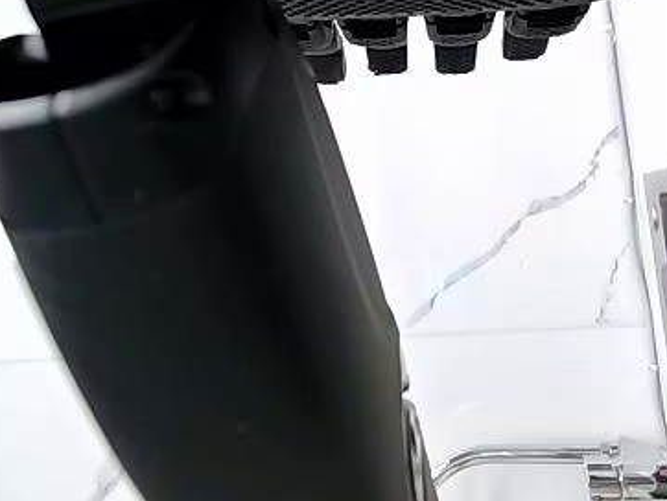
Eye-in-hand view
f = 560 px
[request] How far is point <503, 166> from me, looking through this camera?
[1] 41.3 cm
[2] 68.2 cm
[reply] 2
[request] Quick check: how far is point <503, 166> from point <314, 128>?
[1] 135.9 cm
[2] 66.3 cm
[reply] 2
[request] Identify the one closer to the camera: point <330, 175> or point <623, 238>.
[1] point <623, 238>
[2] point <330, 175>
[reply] 2
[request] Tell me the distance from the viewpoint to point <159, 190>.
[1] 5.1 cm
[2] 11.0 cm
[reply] 1
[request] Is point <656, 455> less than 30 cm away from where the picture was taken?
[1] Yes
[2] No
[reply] 2
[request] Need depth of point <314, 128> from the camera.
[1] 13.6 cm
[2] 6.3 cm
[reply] 2
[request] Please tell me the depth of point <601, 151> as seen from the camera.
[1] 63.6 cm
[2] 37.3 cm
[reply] 1
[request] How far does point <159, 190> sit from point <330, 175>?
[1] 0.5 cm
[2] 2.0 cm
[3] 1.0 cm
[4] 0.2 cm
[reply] 2
